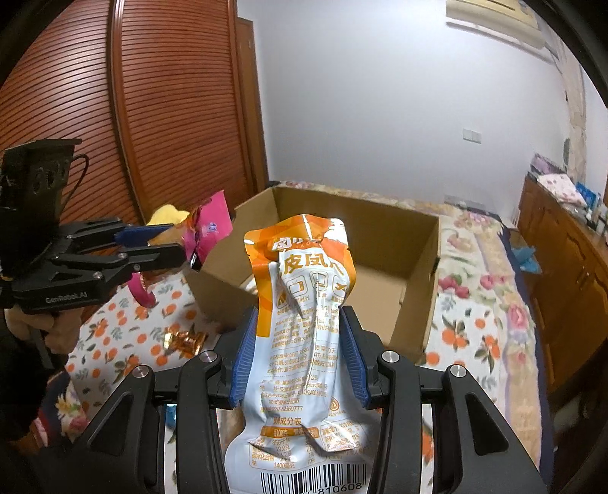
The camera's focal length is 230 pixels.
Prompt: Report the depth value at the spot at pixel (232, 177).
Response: Around 121.7 cm

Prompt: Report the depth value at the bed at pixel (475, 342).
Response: Around 24.8 cm

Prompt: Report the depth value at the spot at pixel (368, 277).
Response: Around 38.8 cm

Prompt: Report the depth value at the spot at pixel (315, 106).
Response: Around 178.7 cm

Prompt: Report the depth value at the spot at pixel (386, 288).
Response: Around 36.3 cm

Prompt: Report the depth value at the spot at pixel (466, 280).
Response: Around 70.2 cm

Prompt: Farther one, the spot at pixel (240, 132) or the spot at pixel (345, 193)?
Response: The spot at pixel (345, 193)

